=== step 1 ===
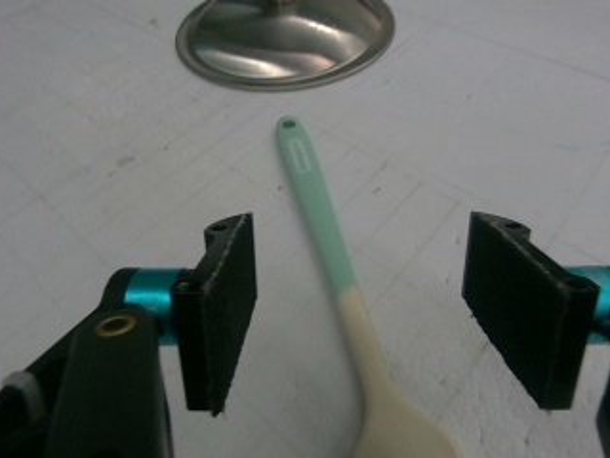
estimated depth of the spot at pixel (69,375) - 5.6 cm
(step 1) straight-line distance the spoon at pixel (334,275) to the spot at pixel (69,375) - 11.3 cm
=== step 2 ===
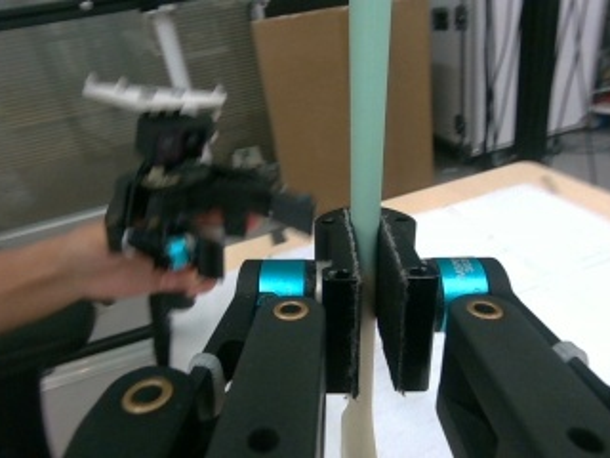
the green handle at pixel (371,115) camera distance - 8.2 cm
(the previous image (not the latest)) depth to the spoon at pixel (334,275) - 16.1 cm
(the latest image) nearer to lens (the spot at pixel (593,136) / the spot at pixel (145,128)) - the spot at pixel (145,128)
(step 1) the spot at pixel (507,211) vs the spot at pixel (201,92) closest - the spot at pixel (507,211)
